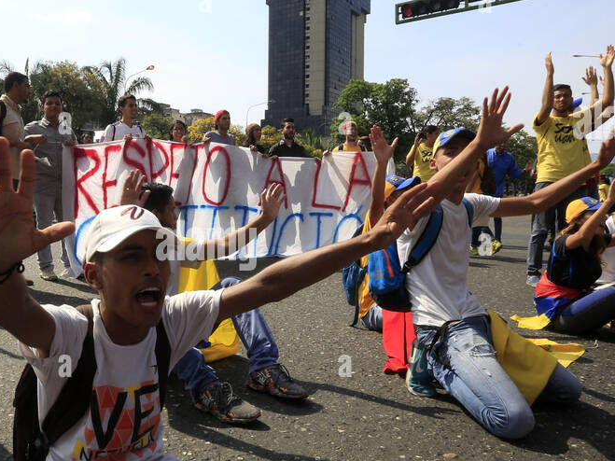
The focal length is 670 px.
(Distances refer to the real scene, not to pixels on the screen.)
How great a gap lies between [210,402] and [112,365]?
1568 mm

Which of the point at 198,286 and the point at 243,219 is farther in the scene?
the point at 243,219

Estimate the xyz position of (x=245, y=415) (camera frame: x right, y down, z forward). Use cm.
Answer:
(-32, 95, 338)

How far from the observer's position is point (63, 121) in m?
8.03

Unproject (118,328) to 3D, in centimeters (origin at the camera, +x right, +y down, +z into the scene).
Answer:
(-59, 31, 203)

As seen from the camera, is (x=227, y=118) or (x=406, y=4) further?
(x=406, y=4)

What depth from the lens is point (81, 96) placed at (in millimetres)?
38823

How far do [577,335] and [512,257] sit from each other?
223 inches

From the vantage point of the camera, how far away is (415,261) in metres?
4.22

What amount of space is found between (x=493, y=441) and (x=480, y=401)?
0.69 ft

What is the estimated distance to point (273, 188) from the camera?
339cm

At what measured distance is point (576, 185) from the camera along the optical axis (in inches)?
170

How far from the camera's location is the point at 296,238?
875 centimetres

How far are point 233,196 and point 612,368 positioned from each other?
193 inches

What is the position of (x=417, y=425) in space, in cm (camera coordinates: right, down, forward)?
(58, 104, 362)

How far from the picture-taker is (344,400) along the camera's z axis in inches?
155

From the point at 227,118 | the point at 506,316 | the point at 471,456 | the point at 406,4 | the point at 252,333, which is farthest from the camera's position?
the point at 406,4

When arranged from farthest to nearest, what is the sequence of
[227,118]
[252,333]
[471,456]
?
[227,118], [252,333], [471,456]

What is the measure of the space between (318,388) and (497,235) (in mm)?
9055

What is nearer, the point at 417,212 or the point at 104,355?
the point at 104,355

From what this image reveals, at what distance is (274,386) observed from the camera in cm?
386

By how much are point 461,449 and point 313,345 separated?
6.68 feet

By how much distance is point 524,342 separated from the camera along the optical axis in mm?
3965
